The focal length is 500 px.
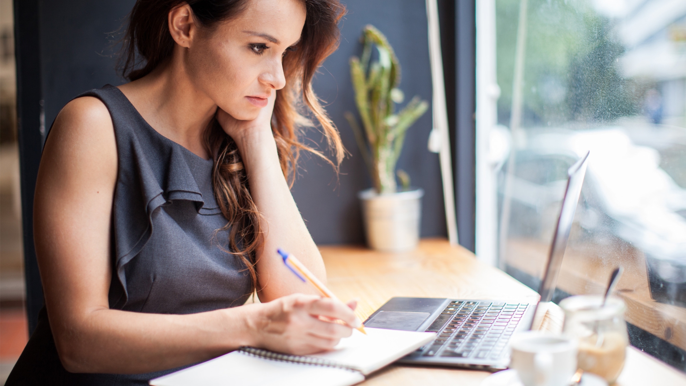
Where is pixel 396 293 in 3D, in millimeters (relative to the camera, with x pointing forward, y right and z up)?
(1242, 133, -251)

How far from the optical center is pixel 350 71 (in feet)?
6.18

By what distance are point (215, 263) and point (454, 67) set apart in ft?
4.37

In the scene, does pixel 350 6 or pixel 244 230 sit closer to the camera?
pixel 244 230

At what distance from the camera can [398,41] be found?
75.6 inches

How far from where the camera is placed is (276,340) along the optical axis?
73 cm

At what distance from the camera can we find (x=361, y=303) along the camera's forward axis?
1161 millimetres

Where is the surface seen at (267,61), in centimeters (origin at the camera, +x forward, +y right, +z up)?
(99, -15, 26)

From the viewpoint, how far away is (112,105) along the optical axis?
899mm

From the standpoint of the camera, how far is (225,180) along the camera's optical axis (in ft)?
3.58

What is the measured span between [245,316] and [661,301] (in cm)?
75

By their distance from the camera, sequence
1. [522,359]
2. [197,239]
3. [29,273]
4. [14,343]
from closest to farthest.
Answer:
[522,359], [197,239], [29,273], [14,343]

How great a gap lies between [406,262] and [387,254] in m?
0.15

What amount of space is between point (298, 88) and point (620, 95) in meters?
0.74

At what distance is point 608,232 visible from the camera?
1.09m

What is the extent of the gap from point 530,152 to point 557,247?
43.4 inches

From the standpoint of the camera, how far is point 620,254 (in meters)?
1.04

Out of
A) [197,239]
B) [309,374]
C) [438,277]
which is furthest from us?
[438,277]

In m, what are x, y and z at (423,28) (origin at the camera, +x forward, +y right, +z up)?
(1.92, 0.31, 0.64)

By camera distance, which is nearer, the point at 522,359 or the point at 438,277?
the point at 522,359

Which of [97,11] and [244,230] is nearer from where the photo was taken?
[244,230]

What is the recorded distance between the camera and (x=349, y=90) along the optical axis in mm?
1893

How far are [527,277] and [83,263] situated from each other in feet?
4.37
